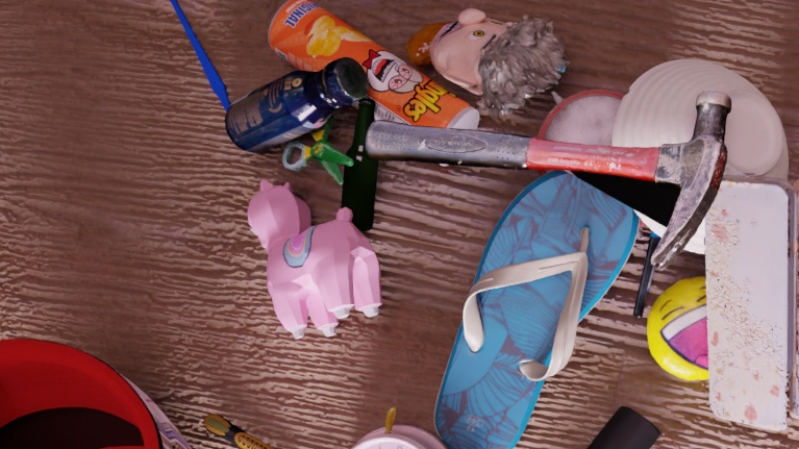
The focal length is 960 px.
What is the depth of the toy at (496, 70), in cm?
88.5
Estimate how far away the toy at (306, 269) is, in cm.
89.5
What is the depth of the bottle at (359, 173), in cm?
89.8
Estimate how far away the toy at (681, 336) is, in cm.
85.1
